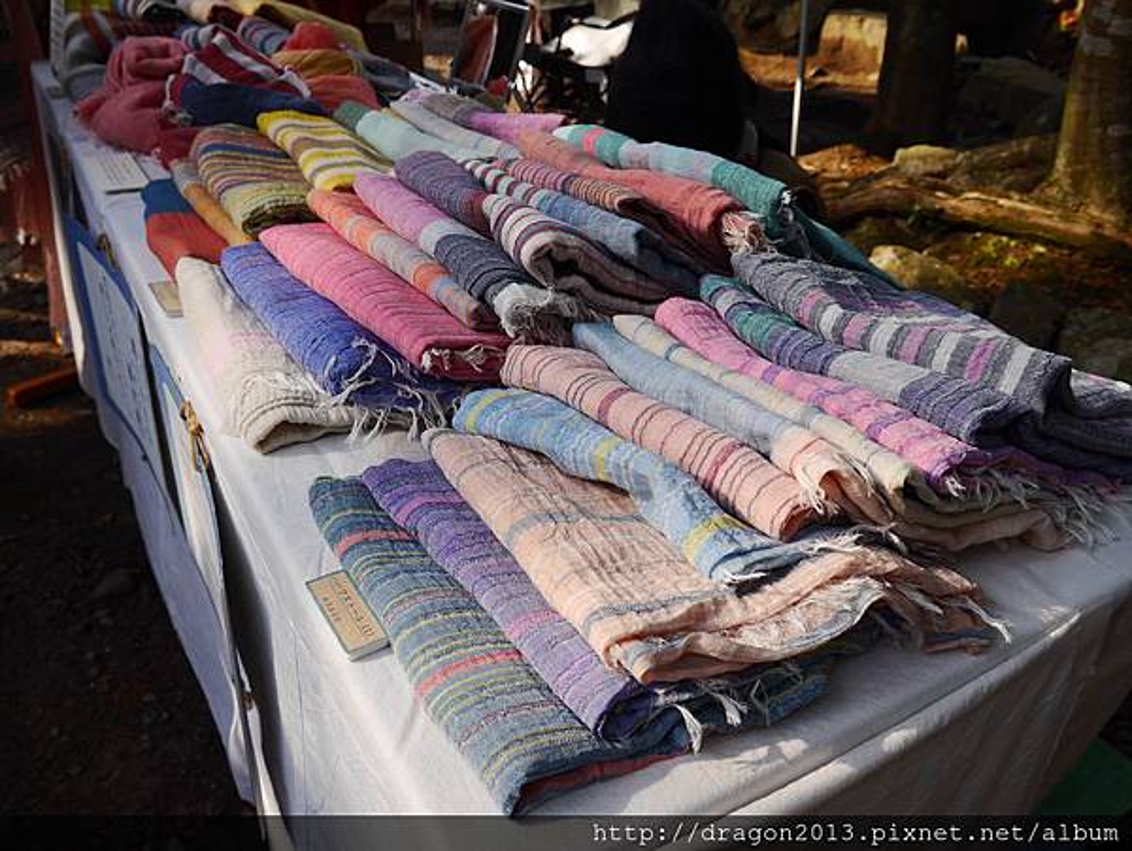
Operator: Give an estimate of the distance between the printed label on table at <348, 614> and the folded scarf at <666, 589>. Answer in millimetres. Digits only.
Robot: 251
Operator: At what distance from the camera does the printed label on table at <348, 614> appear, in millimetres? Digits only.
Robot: 1136
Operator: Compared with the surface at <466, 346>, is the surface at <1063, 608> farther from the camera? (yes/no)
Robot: No.
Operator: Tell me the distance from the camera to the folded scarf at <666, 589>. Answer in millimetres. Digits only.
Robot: 1050
